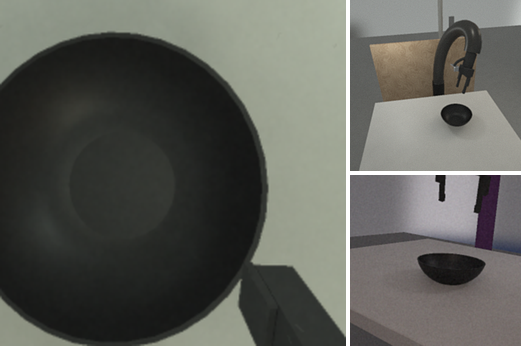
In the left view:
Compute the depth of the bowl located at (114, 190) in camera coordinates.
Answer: Maybe 28.6 cm.
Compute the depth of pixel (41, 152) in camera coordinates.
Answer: Maybe 28.1 cm.
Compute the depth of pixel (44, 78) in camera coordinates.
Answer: Maybe 25.6 cm.
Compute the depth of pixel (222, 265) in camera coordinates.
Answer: Maybe 24.7 cm.
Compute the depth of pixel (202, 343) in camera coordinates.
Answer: Maybe 28.4 cm.
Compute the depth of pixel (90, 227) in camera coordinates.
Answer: Maybe 28.6 cm.
